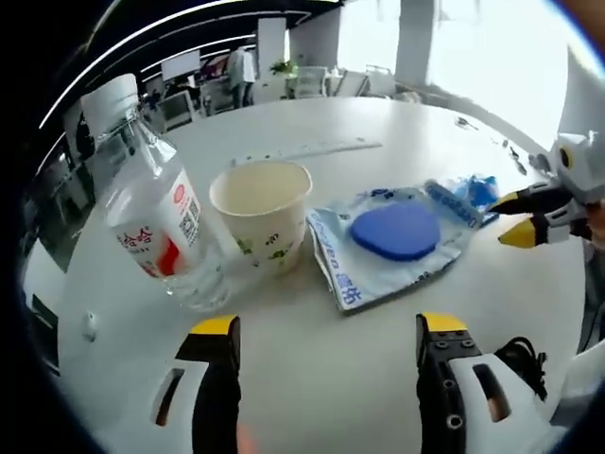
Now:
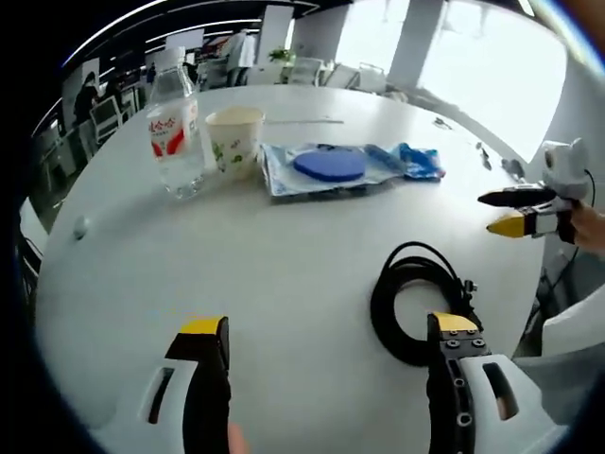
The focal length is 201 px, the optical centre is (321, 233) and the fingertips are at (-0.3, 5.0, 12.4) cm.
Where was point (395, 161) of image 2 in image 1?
[467, 208]
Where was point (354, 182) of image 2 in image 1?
[434, 256]
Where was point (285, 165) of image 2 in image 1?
[342, 240]
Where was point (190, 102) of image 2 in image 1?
[168, 188]
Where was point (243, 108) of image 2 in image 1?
[270, 166]
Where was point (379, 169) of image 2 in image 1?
[454, 224]
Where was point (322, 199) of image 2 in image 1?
[405, 293]
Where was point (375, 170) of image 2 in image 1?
[450, 227]
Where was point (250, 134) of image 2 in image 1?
[292, 219]
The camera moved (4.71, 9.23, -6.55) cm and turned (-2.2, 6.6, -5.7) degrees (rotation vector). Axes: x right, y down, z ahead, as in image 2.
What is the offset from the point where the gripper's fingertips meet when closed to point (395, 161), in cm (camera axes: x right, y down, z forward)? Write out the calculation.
Match in image 1: (467, 208)
Lens distortion: too large to triangulate
Depth ≈ 28.9 cm
Right of the camera ≈ 11.7 cm
Down from the camera ≈ -11.4 cm
Offset = (right, down, depth) - fingertips = (11.7, -11.4, 28.9) - (-0.3, 5.0, 12.4) = (12.0, -16.4, 16.5) cm
Between the fingers? no
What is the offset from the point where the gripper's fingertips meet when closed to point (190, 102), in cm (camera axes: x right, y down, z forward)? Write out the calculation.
Match in image 1: (168, 188)
Lens distortion: too large to triangulate
Depth ≈ 13.2 cm
Right of the camera ≈ -12.8 cm
Down from the camera ≈ -12.6 cm
Offset = (right, down, depth) - fingertips = (-12.8, -12.6, 13.2) - (-0.3, 5.0, 12.4) = (-12.5, -17.6, 0.8) cm
Between the fingers? no
